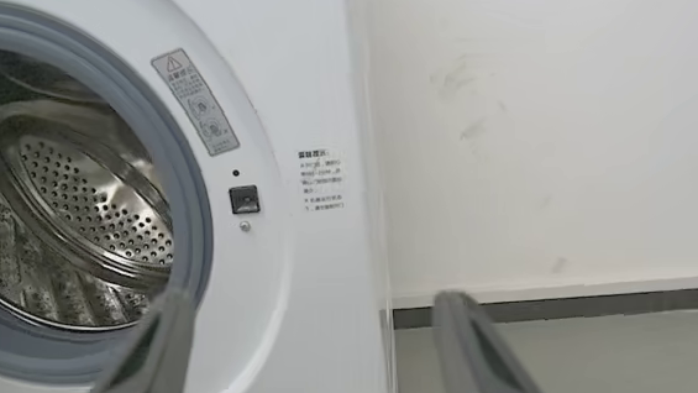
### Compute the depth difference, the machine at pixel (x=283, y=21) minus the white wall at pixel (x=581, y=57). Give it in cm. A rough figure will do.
-59

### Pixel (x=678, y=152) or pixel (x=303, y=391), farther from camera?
pixel (x=678, y=152)

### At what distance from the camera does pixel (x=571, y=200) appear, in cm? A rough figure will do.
107

